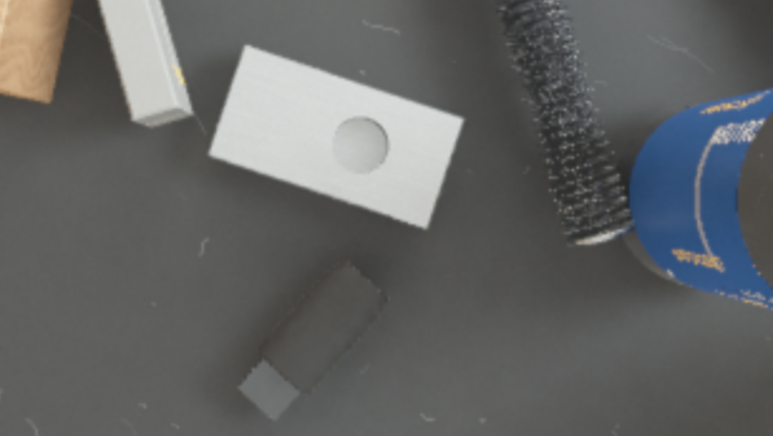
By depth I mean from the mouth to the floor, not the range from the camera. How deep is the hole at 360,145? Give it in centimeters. 0.9 centimetres
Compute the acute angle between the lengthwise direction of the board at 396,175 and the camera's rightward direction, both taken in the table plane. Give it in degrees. 19 degrees
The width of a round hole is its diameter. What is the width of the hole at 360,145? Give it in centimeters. 1.6 centimetres
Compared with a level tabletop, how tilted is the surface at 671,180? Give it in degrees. 90 degrees
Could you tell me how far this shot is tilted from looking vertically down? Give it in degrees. 5 degrees
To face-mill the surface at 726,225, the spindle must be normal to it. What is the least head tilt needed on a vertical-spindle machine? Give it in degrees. 90 degrees
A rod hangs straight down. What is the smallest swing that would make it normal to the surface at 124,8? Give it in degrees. 0 degrees
